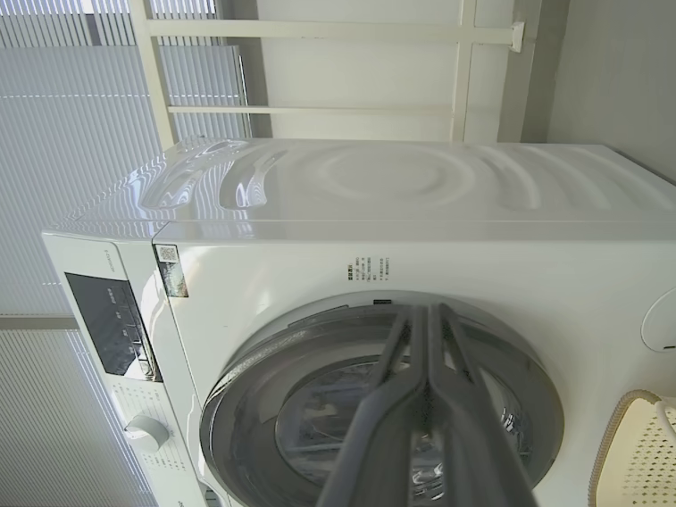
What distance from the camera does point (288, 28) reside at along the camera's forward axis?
1171 millimetres

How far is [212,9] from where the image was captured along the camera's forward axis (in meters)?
1.221

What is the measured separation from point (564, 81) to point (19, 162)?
1.646m

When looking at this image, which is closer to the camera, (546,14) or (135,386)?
(135,386)

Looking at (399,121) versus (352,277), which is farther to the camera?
(399,121)

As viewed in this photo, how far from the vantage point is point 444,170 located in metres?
0.659

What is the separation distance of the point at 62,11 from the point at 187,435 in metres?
1.261

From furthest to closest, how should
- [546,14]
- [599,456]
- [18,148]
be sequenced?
[18,148] > [546,14] > [599,456]

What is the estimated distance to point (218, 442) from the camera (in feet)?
1.865

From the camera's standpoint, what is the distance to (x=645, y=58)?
66.8 centimetres

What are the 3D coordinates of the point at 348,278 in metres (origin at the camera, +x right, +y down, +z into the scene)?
(0.014, 0.029, 0.499)

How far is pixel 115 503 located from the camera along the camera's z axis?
90.28 inches

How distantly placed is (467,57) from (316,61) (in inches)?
16.44

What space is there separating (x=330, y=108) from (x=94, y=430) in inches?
69.97

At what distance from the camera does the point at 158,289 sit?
21.07 inches

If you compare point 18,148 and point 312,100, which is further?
point 18,148

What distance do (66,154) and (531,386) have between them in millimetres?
1529

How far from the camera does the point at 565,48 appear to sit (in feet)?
3.246

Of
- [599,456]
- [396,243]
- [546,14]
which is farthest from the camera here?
[546,14]

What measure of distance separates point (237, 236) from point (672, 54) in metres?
0.704

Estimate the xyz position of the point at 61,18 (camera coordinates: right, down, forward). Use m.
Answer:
(-0.767, -0.658, 1.311)

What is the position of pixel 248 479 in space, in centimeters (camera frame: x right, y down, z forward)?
(-11.6, 30.4, 61.1)

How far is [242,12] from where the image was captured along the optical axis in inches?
47.68
